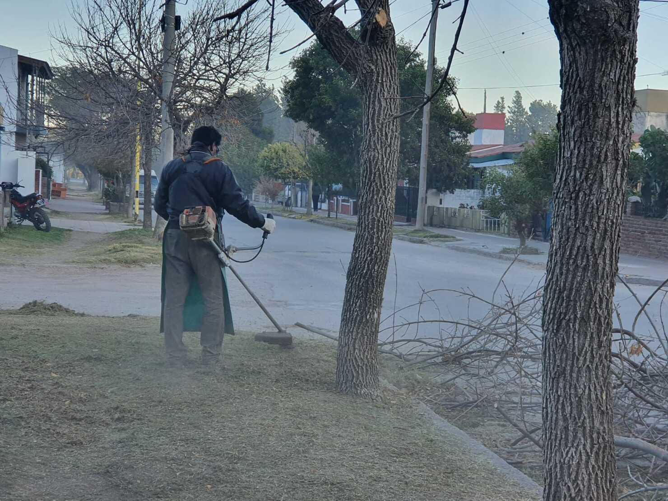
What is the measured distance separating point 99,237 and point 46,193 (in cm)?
2591

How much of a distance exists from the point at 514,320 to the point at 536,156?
40.0 feet

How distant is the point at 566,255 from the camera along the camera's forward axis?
109 inches

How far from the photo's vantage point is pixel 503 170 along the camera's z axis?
32688 mm

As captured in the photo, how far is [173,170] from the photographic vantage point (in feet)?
19.0

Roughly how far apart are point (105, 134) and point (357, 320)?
615 inches

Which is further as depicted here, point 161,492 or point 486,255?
point 486,255

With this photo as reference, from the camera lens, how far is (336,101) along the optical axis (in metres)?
30.9

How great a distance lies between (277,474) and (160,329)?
119 inches

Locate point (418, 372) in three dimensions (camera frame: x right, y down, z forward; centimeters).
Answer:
(76, 110, 669)

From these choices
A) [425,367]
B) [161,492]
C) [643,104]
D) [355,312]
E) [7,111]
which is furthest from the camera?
[643,104]

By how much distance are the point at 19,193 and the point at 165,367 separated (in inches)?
701

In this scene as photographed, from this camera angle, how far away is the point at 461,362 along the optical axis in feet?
21.5

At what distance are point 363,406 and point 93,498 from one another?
2075mm

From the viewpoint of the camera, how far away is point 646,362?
5.35m

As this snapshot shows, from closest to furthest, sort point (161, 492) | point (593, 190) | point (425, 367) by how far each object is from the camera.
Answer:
1. point (593, 190)
2. point (161, 492)
3. point (425, 367)

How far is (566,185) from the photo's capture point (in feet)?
8.99

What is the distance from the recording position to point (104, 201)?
44344mm

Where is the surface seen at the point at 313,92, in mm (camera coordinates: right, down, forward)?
(-853, -6716, 31531)

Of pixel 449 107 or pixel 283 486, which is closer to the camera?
pixel 283 486

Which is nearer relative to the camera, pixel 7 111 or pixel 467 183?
pixel 7 111

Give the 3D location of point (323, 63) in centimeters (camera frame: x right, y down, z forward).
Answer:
(-45, -785, 3123)

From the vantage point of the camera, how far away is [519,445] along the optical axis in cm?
507
